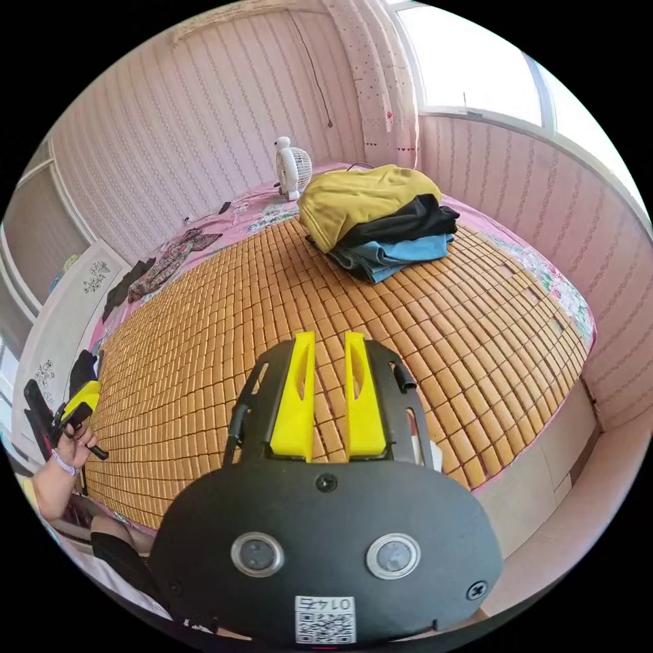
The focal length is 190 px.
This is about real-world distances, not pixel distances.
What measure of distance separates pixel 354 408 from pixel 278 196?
101.6 centimetres

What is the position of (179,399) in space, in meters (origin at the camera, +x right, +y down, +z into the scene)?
(-0.273, 0.120, 0.273)

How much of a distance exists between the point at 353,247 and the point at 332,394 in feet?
0.750

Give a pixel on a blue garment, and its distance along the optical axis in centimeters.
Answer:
(398,255), 28.0 centimeters

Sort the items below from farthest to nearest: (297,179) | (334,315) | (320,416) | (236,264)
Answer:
1. (297,179)
2. (236,264)
3. (334,315)
4. (320,416)

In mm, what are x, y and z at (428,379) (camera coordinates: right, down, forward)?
(120, 55, 206)

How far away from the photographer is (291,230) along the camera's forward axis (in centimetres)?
49.8

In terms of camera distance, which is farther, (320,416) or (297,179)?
(297,179)

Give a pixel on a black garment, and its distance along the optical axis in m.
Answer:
[409, 221], 0.266 m

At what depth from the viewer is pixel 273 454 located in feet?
0.188

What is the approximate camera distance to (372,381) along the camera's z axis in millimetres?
81

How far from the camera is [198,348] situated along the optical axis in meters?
0.331

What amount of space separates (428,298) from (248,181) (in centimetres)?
157.2

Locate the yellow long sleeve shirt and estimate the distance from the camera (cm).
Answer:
(364, 197), 28.9 cm

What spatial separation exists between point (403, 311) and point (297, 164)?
728 mm

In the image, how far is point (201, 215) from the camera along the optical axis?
45.11 inches

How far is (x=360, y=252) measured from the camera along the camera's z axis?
0.289 meters

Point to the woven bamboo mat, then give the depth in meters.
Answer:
[272, 306], 0.342 meters

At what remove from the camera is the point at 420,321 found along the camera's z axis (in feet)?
0.825

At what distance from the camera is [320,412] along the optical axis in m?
0.218

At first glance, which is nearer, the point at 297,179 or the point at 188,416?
the point at 188,416
